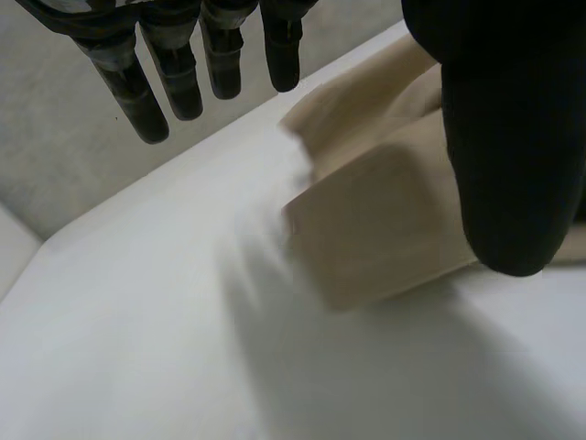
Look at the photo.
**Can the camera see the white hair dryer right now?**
No

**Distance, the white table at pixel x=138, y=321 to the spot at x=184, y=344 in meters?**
That's roughly 0.075 m.

